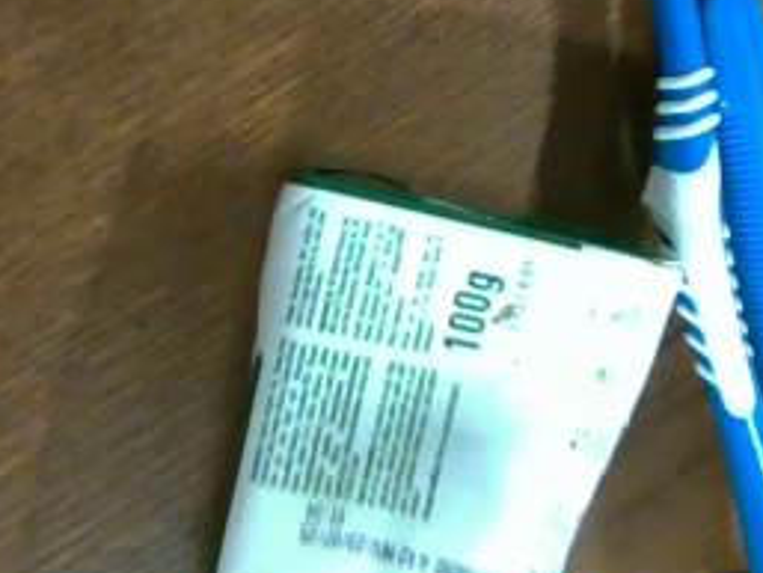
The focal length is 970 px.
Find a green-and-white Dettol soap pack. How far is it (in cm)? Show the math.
Pixel: (458, 325)
Edge pixels: (237, 473), (572, 541)
Size in pixels = √((572 - 237)² + (541 - 473)²) = 342 px
True size ≈ 4.6 cm
Depth = focal length · true size / size in pixels = 970 · 4.6 / 342 = 13.0 cm
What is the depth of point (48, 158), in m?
0.148
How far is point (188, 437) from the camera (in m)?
0.156
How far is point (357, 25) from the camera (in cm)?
14.9
